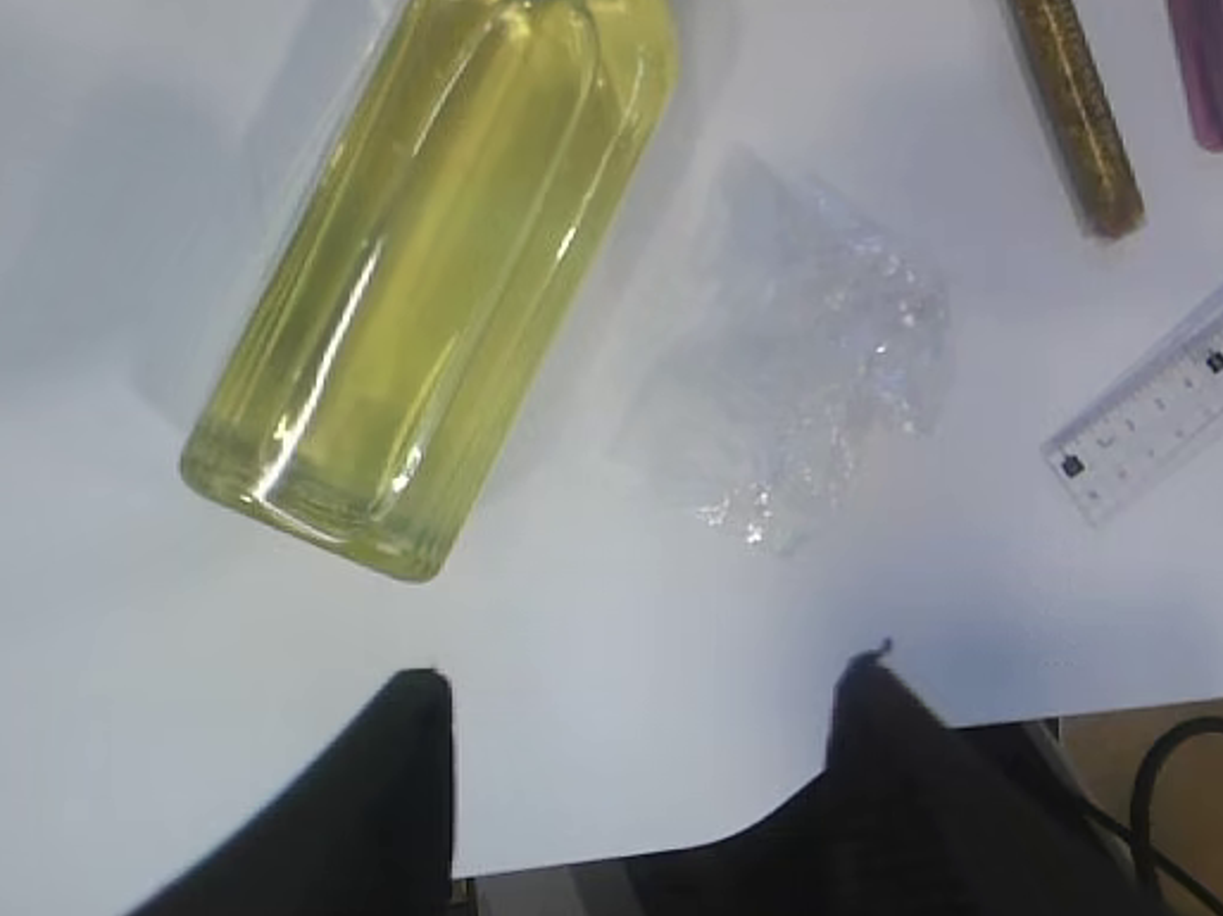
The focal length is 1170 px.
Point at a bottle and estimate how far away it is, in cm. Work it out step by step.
Position in the image: (481, 162)
Edges: (334, 143), (586, 267)
Size in the image = sqrt((586 - 334)^2 + (267 - 143)^2) = 281 px
Actual size ≈ 5.8 cm
Distance = focal length * actual size / size in the image = 1170 * 5.8 / 281 = 24.1 cm
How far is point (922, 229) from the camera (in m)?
0.319
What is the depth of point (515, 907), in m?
0.865
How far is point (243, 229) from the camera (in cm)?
28.4
